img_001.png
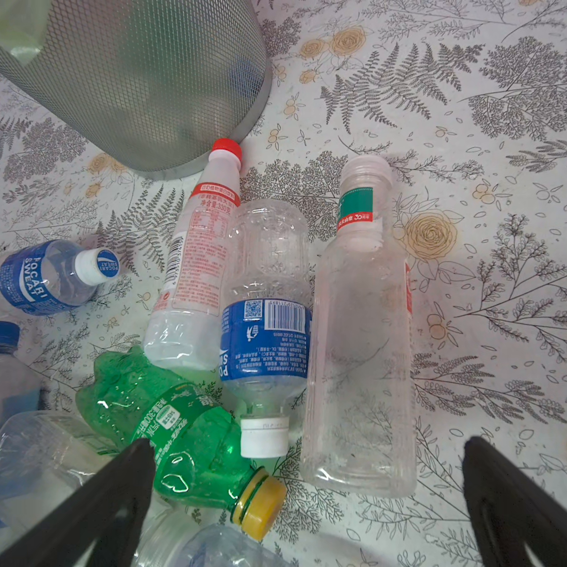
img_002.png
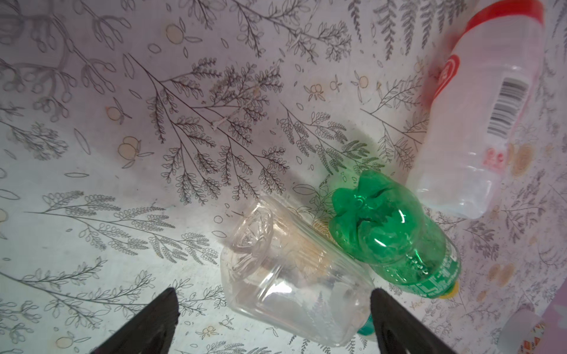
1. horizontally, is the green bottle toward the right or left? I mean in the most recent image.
right
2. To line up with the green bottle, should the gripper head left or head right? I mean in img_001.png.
left
